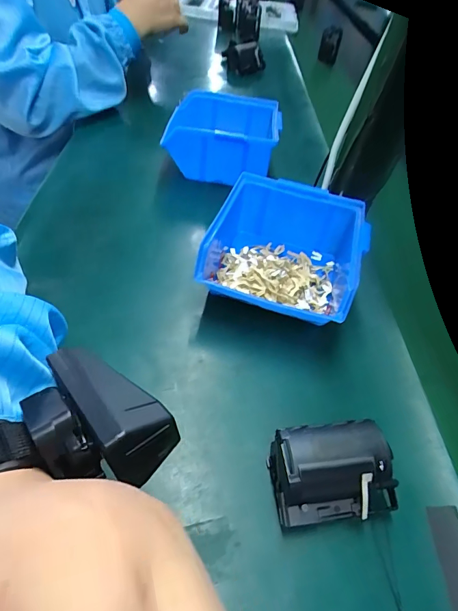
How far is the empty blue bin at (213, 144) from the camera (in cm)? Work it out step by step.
Opposite edges: (160, 139), (279, 139)
Physical size ≈ 14.4 cm
Size in the image = 279 - 160 = 119 px
Focal length ≈ 390 px
Distance = focal length × physical size / size in the image = 390 × 14.4 / 119 = 47.2 cm
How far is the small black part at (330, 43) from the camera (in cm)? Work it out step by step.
Opposite edges: (335, 26), (324, 64)
Physical size ≈ 8.1 cm
Size in the image = √((335 - 324)² + (64 - 26)²) = 40 px
Distance = focal length × physical size / size in the image = 390 × 8.1 / 40 = 79.0 cm
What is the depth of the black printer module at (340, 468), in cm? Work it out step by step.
Opposite edges: (269, 474), (393, 457)
Physical size ≈ 7.5 cm
Size in the image = √((393 - 269)² + (474 - 457)²) = 125 px
Distance = focal length × physical size / size in the image = 390 × 7.5 / 125 = 23.4 cm
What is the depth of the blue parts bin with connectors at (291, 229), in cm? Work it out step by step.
Opposite edges: (202, 238), (358, 285)
Physical size ≈ 14.2 cm
Size in the image = √((358 - 202)² + (285 - 238)²) = 163 px
Distance = focal length × physical size / size in the image = 390 × 14.2 / 163 = 34.0 cm
